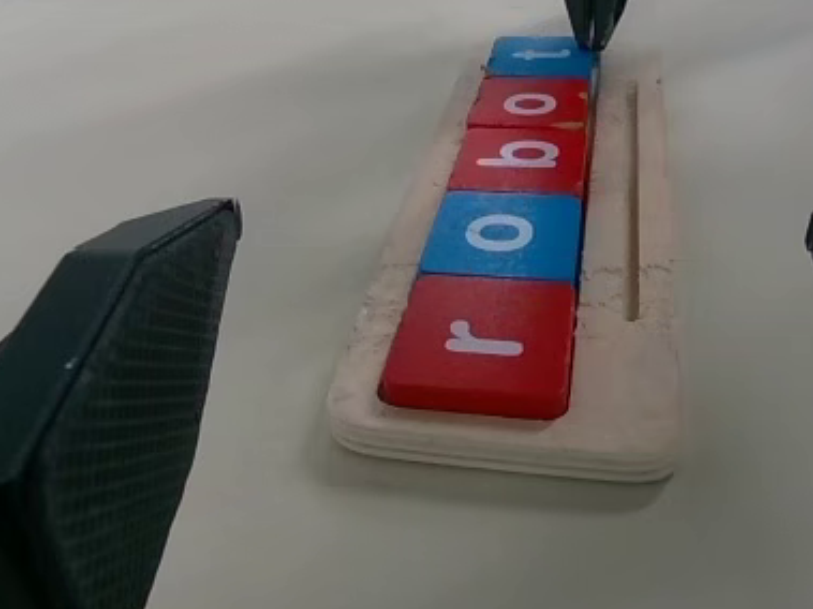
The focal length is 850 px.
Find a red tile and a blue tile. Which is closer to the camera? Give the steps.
Red tile: at (483, 344), depth ~ 14.2 cm
Blue tile: at (490, 232), depth ~ 16.8 cm
Comparison: 14.2 < 16.8
Answer: red tile
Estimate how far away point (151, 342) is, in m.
0.072
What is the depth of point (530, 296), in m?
0.151
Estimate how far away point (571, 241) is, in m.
0.165
